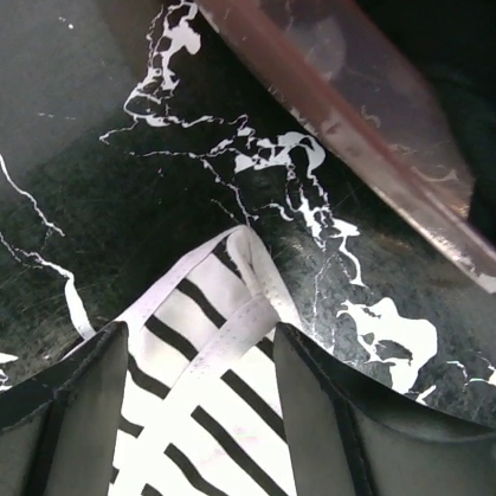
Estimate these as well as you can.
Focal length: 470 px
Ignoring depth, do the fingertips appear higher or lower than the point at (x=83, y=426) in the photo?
higher
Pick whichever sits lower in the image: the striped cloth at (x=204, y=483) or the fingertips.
the striped cloth at (x=204, y=483)
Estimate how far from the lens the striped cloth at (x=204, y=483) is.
~17.8 centimeters
